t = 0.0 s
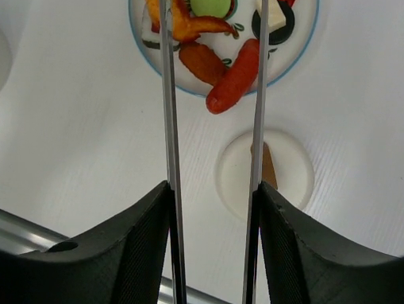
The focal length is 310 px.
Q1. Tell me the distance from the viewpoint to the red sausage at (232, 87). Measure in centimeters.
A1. 30.4

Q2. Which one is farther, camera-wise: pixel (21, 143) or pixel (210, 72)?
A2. pixel (21, 143)

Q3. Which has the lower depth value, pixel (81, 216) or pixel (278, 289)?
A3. pixel (278, 289)

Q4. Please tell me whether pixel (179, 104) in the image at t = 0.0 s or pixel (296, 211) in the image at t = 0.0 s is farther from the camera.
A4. pixel (179, 104) in the image at t = 0.0 s

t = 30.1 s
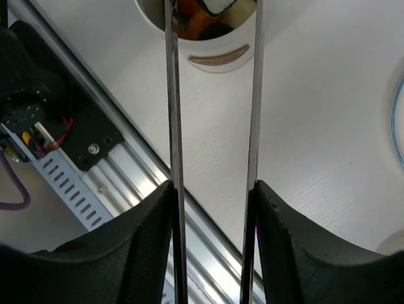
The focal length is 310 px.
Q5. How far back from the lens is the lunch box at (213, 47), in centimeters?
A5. 23.6

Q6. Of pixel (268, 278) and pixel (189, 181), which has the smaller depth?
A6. pixel (268, 278)

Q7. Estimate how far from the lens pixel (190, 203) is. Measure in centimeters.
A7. 39.8

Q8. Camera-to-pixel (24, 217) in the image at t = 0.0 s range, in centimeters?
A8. 39.3

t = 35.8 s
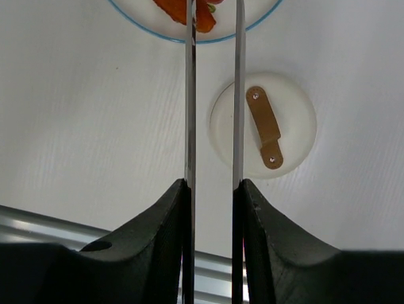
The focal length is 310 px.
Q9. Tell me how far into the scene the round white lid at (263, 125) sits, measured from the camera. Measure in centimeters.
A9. 28.4

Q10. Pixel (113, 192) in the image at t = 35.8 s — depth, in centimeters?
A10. 34.4

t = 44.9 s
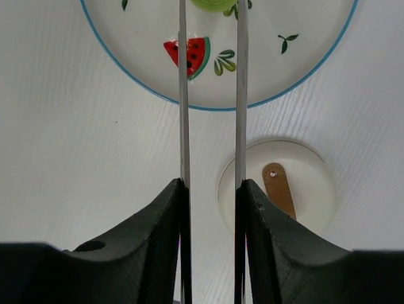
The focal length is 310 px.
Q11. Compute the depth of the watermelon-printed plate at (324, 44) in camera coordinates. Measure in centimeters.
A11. 23.1

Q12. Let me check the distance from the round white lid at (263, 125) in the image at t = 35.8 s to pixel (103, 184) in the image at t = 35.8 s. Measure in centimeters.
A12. 18.2

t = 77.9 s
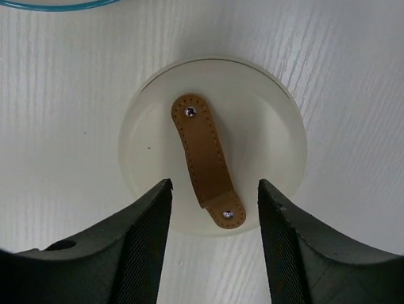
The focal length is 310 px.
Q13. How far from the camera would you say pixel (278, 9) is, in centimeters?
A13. 15.5

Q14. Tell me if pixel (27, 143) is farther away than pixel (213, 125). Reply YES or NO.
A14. YES

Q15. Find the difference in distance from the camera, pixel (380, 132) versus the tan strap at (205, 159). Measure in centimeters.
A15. 2.8

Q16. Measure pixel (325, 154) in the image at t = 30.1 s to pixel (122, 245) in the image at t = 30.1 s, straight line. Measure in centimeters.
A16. 33.2

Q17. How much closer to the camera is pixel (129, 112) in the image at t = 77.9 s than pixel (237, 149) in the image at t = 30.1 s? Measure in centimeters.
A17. 21.4

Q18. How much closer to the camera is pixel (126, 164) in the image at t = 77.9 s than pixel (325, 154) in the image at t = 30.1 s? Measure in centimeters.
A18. 19.0

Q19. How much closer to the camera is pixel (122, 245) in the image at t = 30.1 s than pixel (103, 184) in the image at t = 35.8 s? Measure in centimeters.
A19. 26.6

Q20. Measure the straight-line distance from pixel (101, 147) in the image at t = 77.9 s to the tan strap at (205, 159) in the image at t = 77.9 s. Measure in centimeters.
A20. 7.6

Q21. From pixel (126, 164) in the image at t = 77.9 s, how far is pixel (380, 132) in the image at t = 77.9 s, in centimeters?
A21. 15.1

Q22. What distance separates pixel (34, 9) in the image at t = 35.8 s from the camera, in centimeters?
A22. 30.9

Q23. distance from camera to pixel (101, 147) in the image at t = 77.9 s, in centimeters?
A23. 19.4

